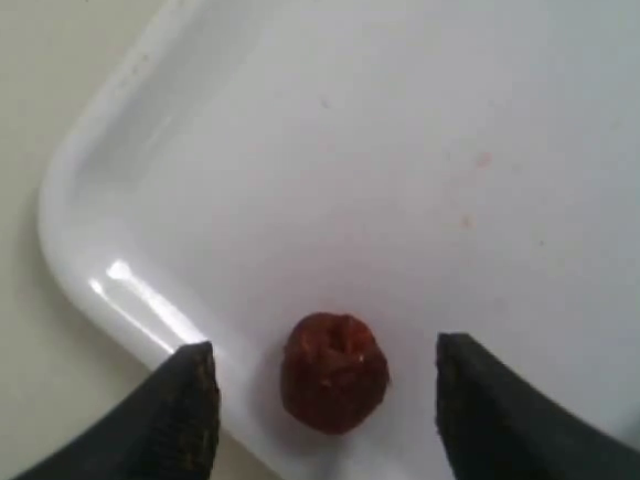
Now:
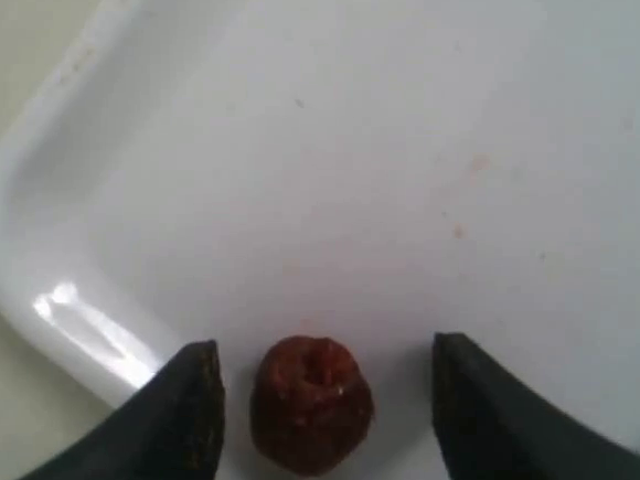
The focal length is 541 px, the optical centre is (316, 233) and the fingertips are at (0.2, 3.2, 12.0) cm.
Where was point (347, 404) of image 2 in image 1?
[367, 371]
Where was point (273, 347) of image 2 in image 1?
[300, 321]
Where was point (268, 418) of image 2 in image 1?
[296, 381]
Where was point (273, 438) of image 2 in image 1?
[301, 398]
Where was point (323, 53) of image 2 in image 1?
[345, 60]
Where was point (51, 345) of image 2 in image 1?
[104, 319]
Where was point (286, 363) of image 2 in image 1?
[312, 334]
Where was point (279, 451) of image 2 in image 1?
[306, 410]
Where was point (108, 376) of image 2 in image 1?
[154, 346]
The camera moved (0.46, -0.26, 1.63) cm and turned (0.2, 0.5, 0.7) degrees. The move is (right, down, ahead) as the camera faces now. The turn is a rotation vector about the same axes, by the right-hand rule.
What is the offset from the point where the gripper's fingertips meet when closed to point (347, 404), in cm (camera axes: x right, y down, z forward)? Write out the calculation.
Same point in image 1: (367, 371)
Lens distortion: small
With the camera's turn undone = (367, 371) rotated by (-0.2, -0.5, -0.7) degrees = (364, 372)
Parallax in y = 372 - 404 = -32 px
Pixels from centre = 372 - 233 = 139 px
Depth = (focal length * move down - pixels from centre * move ahead) / parallax = (541 * (-0.26) - 139 * 1.63) / (-32) = (-140.66 - 226.57) / (-32) = -367.23 / (-32) = 11.5 cm
Right of the camera = (x - centre x) * depth / focal length = (347 - 316) * 11.5 / 541 = 0.7 cm
Down from the camera = (y - centre y) * depth / focal length = (404 - 233) * 11.5 / 541 = 3.6 cm
Offset = (right, down, depth) - fingertips = (0.7, 3.6, 11.5) - (0.2, 3.2, 12.0) = (0.5, 0.4, -0.5) cm
Between the fingers? yes
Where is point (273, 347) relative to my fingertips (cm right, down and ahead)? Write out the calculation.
Same point in image 1: (300, 321)
Lens distortion: small
With the camera's turn undone = (300, 321) rotated by (-0.2, -0.5, -0.7) degrees = (296, 323)
Parallax in y = 323 - 347 = -24 px
Pixels from centre = 323 - 233 = 90 px
Depth = (focal length * move down - pixels from centre * move ahead) / parallax = (541 * (-0.26) - 90 * 1.63) / (-24) = (-140.66 - 146.7) / (-24) = -287.36 / (-24) = 12.0 cm
Right of the camera = (x - centre x) * depth / focal length = (273 - 316) * 12.0 / 541 = -1.0 cm
Down from the camera = (y - centre y) * depth / focal length = (347 - 233) * 12.0 / 541 = 2.5 cm
Offset = (right, down, depth) - fingertips = (-1.0, 2.5, 12.0) - (0.2, 3.2, 12.0) = (-1.2, -0.7, 0.0) cm
Between the fingers? yes
